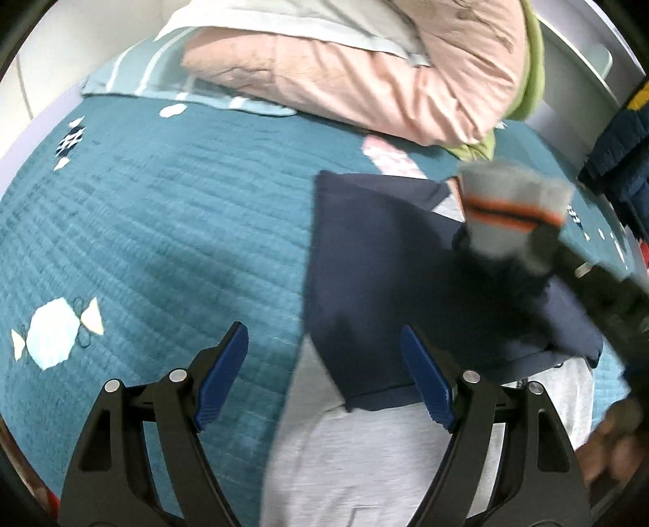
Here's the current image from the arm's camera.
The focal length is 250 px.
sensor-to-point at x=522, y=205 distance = 98 mm
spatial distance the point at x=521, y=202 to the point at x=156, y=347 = 249 mm
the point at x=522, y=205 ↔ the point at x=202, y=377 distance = 163 mm
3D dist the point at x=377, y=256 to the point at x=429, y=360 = 129 mm
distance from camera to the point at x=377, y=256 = 203 mm
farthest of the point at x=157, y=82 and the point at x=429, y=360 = the point at x=157, y=82
